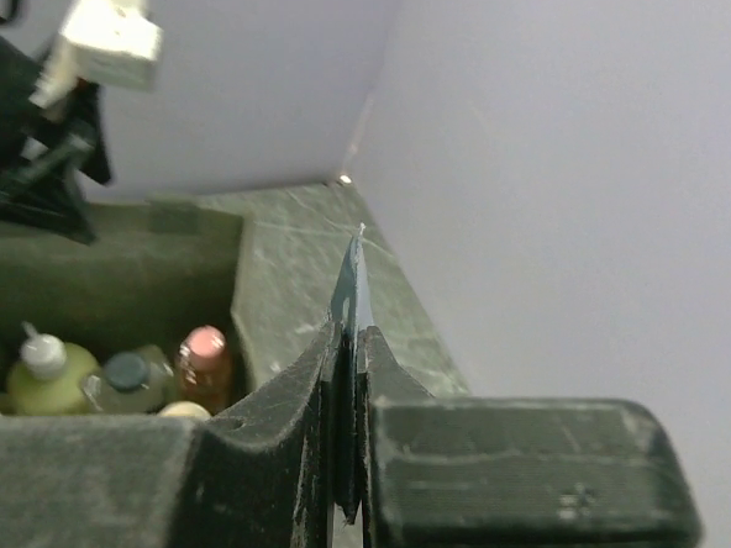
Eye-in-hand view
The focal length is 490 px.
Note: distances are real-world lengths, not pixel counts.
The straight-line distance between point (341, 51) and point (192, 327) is 0.472 m.
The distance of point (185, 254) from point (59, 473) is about 0.442 m.
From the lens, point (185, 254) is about 0.447 m away.
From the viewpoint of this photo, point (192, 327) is 0.545 m away.
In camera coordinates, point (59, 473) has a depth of 0.031 m.
